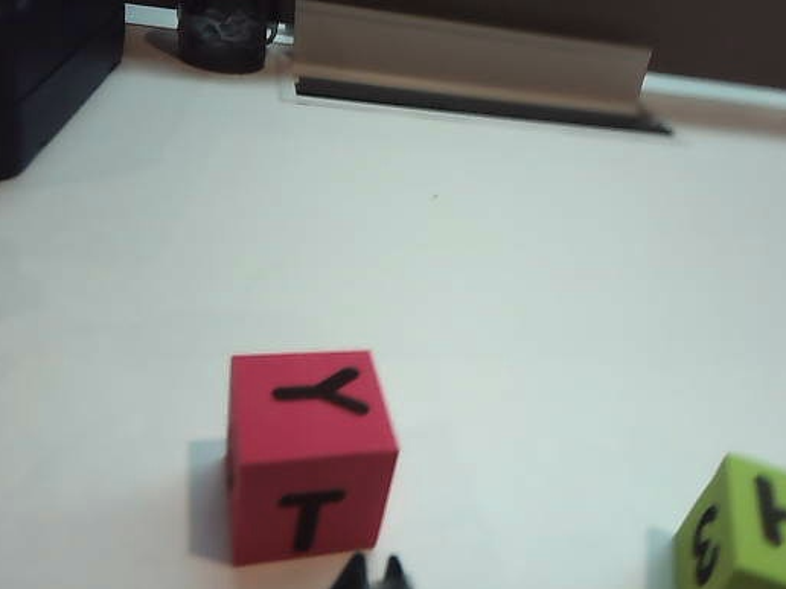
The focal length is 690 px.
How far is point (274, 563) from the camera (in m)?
0.237
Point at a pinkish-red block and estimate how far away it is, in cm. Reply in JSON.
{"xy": [309, 454], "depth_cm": 21.3}
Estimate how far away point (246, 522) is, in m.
0.221
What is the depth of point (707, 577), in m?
0.235
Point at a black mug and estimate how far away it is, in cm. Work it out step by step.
Location: (227, 6)
Edges: (180, 6), (276, 6)
Size in pixels = 276 - 180 = 96 px
Physical size ~ 7.9 cm
Depth = focal length * physical size / size in pixels = 690 * 7.9 / 96 = 56.8 cm
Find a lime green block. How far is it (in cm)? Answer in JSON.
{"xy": [782, 557], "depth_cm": 22.0}
